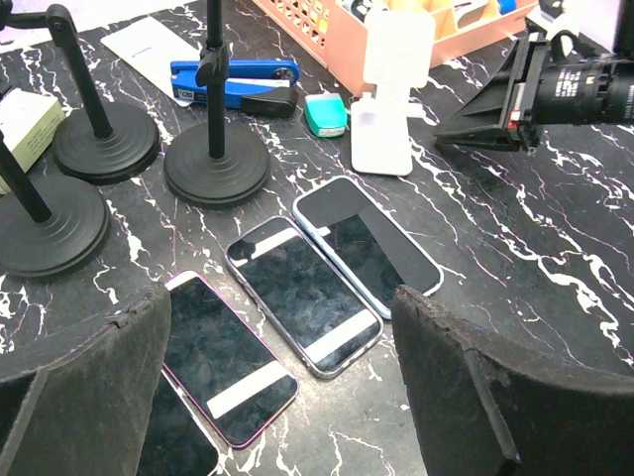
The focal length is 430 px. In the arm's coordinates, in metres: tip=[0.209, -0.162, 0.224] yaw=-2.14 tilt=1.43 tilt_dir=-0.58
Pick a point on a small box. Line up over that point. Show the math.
Small box: pixel (30, 113)
Where the gripper would land: (263, 410)
Offset right in the picture ≈ -0.249 m
Offset up in the picture ≈ 0.278 m
Picture right, in the arm's axes = (cos(yaw), sin(yaw)) = (cos(-2.14), sin(-2.14)) = (-0.539, -0.842)
Picture up, in the arm's axes = (-sin(yaw), cos(yaw)) = (0.842, -0.539)
Move = offset right * picture right + offset up * picture up = -0.249 * (-0.539, -0.842) + 0.278 * (0.842, -0.539) = (0.368, 0.060) m
New position = tip + move = (0.209, -0.162) + (0.368, 0.060) = (0.577, -0.102) m
Distance to move = sqrt(0.368^2 + 0.060^2) = 0.373 m
Lined up to begin with (within 0.02 m)? 0.373 >= 0.02, so no
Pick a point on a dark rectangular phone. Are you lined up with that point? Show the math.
Dark rectangular phone: pixel (319, 312)
Where the gripper would land: (263, 410)
Offset right in the picture ≈ 0.045 m
Offset up in the picture ≈ 0.080 m
Picture right, in the arm's axes = (cos(yaw), sin(yaw)) = (cos(-2.14), sin(-2.14)) = (-0.539, -0.842)
Picture up, in the arm's axes = (-sin(yaw), cos(yaw)) = (0.842, -0.539)
Move = offset right * picture right + offset up * picture up = 0.045 * (-0.539, -0.842) + 0.080 * (0.842, -0.539) = (0.043, -0.081) m
New position = tip + move = (0.209, -0.162) + (0.043, -0.081) = (0.252, -0.243) m
Distance to move = sqrt(0.043^2 + (-0.081)^2) = 0.092 m
Lined up (within 0.02 m)? 0.092 >= 0.02, so no
